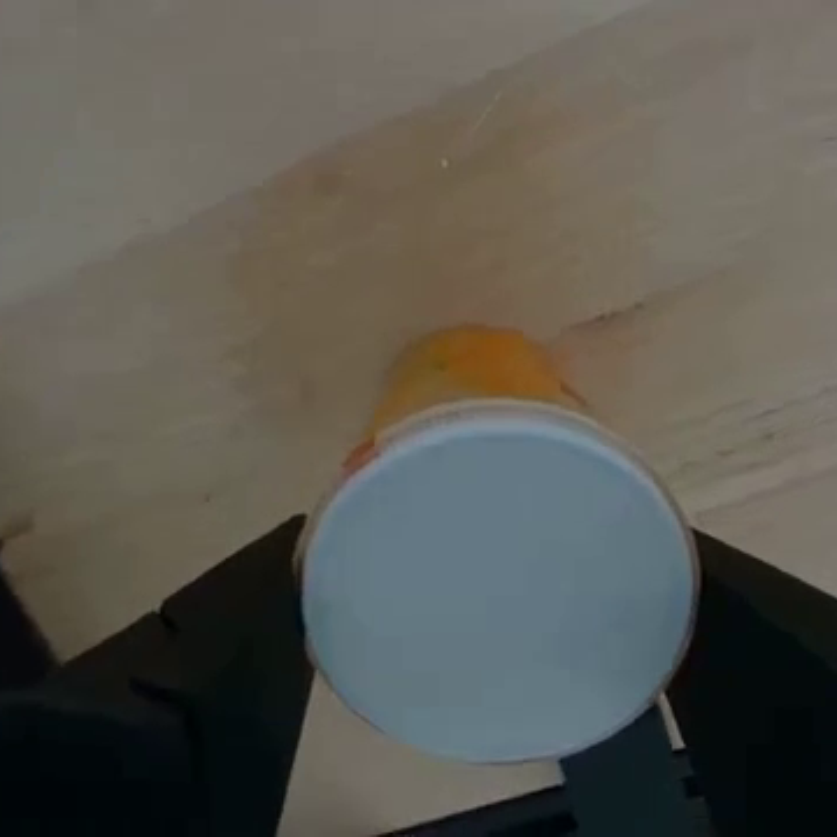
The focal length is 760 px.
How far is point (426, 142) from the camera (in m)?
0.128
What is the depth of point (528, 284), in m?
0.136
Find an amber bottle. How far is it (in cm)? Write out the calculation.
Location: (498, 570)
Edges: (342, 473), (682, 657)
Apparent size = sqrt((682 - 342)^2 + (657 - 473)^2) = 387 px
Actual size: about 4.0 cm
Depth = focal length * actual size / apparent size = 760 * 4.0 / 387 = 7.9 cm
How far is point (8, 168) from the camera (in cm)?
13.2
